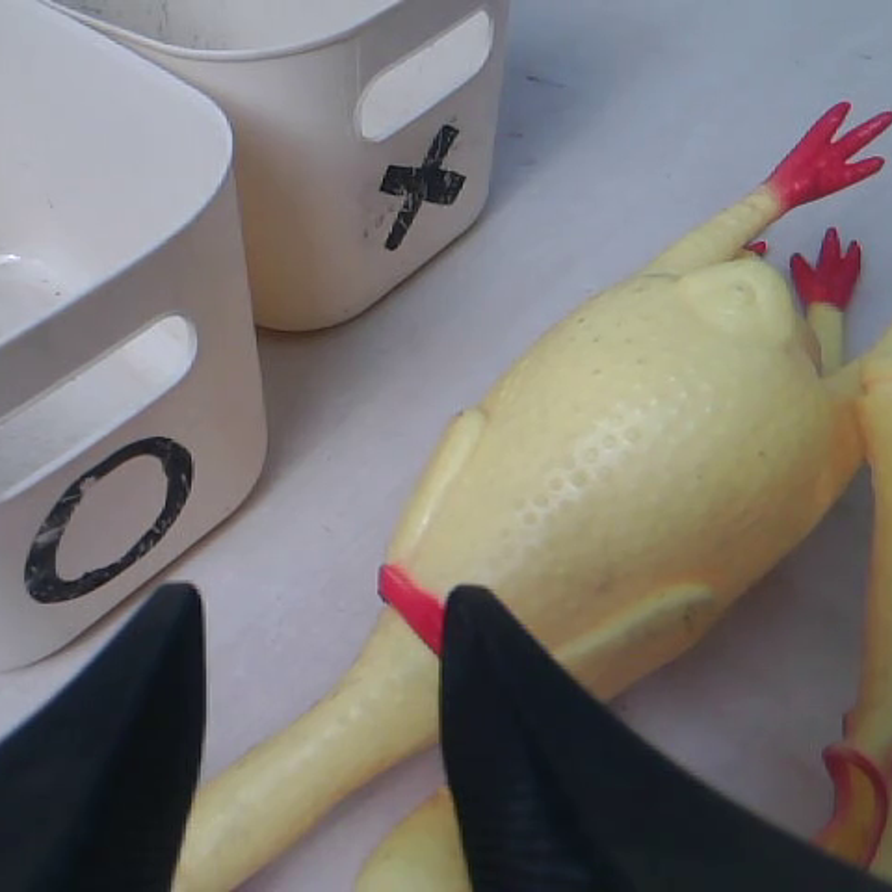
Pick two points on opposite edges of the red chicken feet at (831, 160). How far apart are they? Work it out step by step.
Actual span ≈ 4.3 cm
Opposite edges: (782, 210), (877, 115)
Apparent span = √((877 - 782)² + (210 - 115)²) = 134 px
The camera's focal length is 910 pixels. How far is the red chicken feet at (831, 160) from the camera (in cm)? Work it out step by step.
Distance from the camera = focal length · actual span / apparent span = 910 · 4.3 / 134 = 29.2 cm
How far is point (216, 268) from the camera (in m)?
0.27
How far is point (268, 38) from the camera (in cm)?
53.9
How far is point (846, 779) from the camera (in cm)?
22.3
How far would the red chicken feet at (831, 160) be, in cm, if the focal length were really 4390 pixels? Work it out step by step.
Distance from the camera = focal length · actual span / apparent span = 4390 · 4.3 / 134 = 140.9 cm
